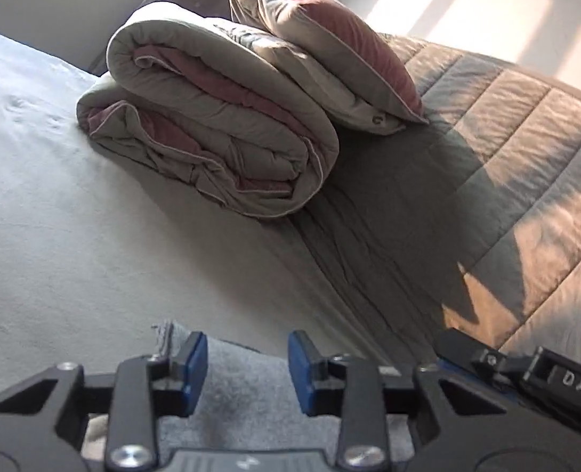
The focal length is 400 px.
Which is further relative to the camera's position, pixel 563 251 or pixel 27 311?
pixel 563 251

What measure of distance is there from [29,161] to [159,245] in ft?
0.63

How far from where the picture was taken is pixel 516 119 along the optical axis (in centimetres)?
71.3

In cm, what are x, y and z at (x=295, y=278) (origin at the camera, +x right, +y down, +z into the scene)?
(0.8, 6.4, 60.8)

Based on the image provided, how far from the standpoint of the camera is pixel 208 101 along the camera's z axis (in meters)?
0.62

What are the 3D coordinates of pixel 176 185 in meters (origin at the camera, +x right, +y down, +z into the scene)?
(-0.183, -0.082, 0.626)

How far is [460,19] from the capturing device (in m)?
1.00

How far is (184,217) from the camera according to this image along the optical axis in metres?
0.55

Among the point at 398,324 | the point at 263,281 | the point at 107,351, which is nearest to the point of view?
the point at 107,351

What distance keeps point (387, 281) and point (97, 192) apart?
19.52 inches

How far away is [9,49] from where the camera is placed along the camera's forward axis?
0.68 metres

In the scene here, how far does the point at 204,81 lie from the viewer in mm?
607

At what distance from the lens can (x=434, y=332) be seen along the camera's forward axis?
0.61m

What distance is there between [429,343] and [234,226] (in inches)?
14.38

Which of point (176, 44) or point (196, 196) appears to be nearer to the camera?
point (176, 44)

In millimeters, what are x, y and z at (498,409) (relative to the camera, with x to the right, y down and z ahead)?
(50, 40, 79)

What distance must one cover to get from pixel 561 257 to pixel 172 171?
2.144 ft

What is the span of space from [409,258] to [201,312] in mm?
446

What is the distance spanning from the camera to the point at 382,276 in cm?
70.7

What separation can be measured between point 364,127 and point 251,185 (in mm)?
271

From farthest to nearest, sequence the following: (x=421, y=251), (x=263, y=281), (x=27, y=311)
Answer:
(x=421, y=251), (x=263, y=281), (x=27, y=311)

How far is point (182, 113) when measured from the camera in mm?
621

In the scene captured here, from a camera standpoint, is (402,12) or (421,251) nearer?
(421,251)
